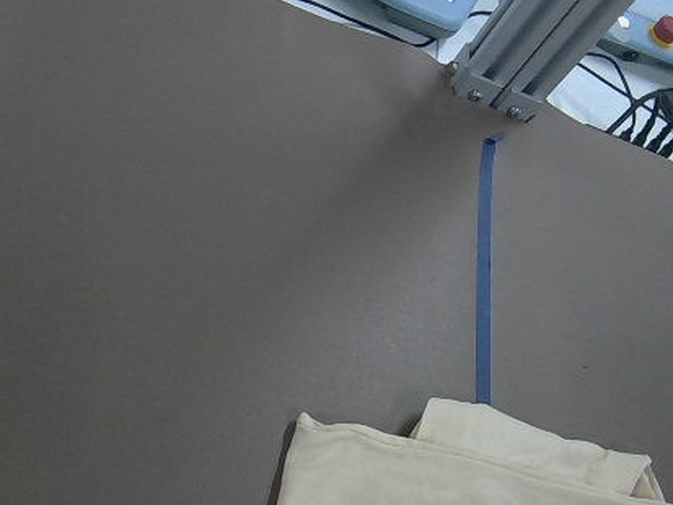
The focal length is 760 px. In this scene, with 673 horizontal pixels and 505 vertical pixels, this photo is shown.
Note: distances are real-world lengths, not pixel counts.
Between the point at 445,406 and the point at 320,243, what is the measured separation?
118mm

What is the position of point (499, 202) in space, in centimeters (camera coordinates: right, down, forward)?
(11.0, -3.3, 51.8)

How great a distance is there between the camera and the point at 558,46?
513mm

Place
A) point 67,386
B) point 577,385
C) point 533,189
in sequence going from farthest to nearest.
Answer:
point 533,189 → point 577,385 → point 67,386

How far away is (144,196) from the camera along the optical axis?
0.41 meters

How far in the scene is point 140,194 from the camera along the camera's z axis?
41.4 cm

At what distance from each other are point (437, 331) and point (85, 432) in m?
0.21

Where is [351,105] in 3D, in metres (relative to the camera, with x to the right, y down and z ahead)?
(0.010, -0.097, 0.510)

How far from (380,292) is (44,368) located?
19.0 centimetres

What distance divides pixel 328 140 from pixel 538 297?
0.17 meters

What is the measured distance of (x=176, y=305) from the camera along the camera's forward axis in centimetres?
38.9

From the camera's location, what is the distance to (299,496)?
36.2 cm

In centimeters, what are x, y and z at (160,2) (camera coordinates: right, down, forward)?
(-11.1, -15.8, 49.1)

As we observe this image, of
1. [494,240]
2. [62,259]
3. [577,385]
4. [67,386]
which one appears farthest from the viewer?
[494,240]

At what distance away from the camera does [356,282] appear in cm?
44.0

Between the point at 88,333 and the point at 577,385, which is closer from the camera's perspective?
the point at 88,333

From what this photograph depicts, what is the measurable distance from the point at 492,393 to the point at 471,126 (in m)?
0.20

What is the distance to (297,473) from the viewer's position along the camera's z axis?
36.7 cm

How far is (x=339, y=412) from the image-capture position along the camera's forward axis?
39.5 cm

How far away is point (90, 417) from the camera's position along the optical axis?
0.34 metres

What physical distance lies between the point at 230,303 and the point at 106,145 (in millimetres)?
113

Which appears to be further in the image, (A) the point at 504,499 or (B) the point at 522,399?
(B) the point at 522,399
